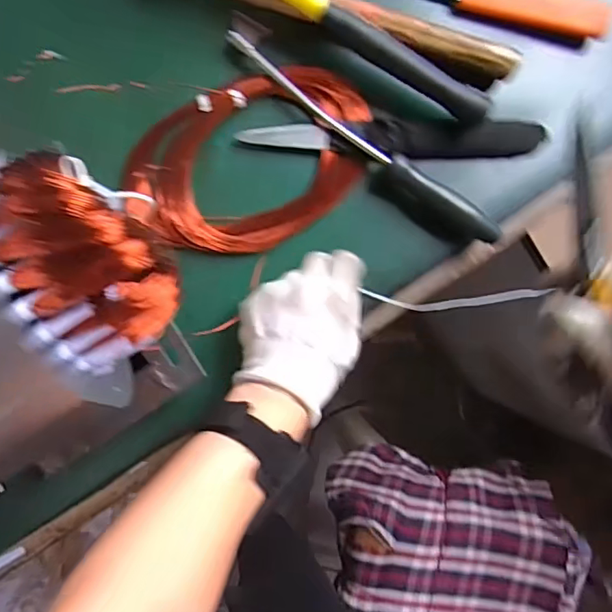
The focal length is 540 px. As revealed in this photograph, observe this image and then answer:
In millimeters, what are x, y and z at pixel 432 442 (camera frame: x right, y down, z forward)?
(293, 318, 1273)

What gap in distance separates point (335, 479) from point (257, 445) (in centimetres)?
49.7

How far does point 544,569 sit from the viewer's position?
74.4 cm

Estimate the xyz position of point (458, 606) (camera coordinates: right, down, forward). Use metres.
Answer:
(0.204, 0.404, 0.738)

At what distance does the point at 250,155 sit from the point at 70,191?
205 mm

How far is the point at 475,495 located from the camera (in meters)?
0.78

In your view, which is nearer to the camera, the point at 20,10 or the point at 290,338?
the point at 290,338

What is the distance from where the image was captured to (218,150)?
402 mm

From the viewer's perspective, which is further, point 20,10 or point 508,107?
point 508,107

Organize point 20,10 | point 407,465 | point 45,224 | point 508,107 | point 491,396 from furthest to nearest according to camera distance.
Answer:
point 491,396 → point 407,465 → point 508,107 → point 20,10 → point 45,224

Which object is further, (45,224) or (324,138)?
(324,138)

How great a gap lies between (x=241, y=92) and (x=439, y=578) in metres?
0.66

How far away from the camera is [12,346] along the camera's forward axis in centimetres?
22.9

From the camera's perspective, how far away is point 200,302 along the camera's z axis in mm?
405

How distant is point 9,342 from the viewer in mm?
229

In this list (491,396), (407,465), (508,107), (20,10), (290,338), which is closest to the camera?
(290,338)

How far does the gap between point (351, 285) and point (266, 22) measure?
0.680ft

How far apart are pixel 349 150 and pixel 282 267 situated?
10.3 cm

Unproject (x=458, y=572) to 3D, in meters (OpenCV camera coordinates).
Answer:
(0.205, 0.359, 0.740)

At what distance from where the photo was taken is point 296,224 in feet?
1.37

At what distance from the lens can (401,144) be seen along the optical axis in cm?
40.3

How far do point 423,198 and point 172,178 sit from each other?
0.19m

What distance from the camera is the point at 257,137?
0.40 metres
